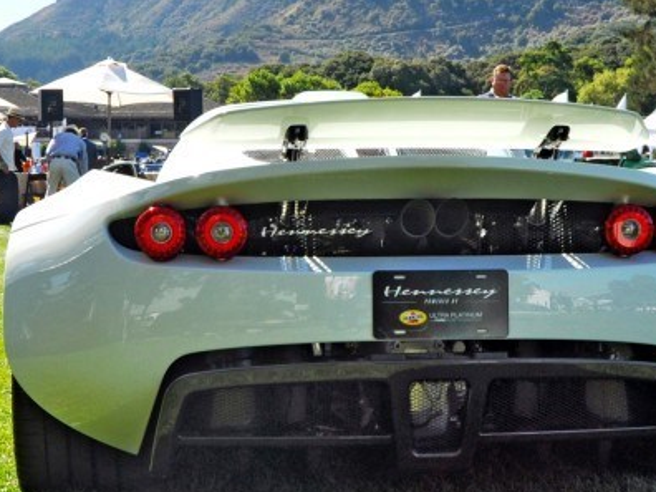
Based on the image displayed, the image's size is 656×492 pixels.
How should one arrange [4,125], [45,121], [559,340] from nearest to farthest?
[559,340] < [4,125] < [45,121]

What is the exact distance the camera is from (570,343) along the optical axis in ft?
8.85

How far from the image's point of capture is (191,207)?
2.73 metres

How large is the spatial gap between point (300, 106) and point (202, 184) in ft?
1.49

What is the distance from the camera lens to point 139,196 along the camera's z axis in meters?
2.74

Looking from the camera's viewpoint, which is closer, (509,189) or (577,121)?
(509,189)

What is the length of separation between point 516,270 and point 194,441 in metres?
0.81

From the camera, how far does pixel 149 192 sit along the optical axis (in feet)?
8.97

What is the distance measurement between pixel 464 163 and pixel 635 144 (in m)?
1.17

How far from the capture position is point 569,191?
8.87 feet

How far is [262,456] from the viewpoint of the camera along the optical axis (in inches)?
140

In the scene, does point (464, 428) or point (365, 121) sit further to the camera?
point (365, 121)

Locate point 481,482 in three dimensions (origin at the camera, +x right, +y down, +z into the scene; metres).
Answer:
(0.41, 0.64, 3.22)

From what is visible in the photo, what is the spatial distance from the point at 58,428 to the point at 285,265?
0.80 m

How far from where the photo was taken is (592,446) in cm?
337

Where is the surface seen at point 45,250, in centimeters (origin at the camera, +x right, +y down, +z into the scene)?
(-65, 1, 288)

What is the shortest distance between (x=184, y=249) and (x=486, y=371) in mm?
728

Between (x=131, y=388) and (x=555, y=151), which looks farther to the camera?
(x=555, y=151)

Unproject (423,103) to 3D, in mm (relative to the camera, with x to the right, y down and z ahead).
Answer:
(238, -354, 3029)

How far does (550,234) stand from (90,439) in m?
1.24

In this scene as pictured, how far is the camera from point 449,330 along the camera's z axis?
2.61 meters

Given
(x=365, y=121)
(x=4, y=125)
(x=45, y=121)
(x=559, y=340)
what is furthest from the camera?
(x=45, y=121)

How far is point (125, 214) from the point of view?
2758 millimetres
